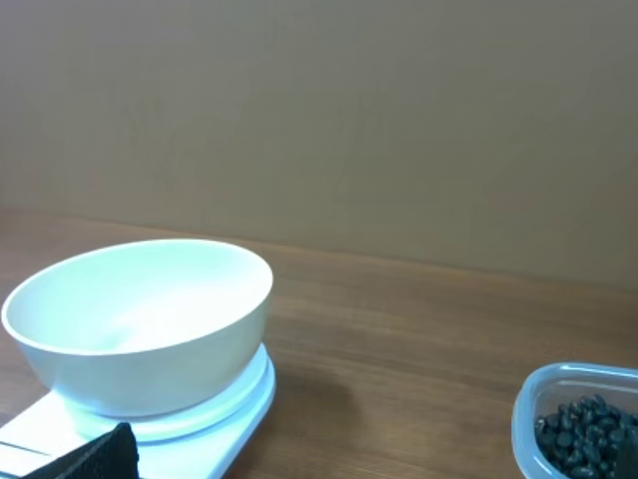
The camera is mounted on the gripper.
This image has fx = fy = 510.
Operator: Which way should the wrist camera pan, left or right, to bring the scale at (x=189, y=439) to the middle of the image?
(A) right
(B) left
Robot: B
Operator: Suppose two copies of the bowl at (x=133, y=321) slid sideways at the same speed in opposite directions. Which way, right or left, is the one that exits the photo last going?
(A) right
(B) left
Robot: A
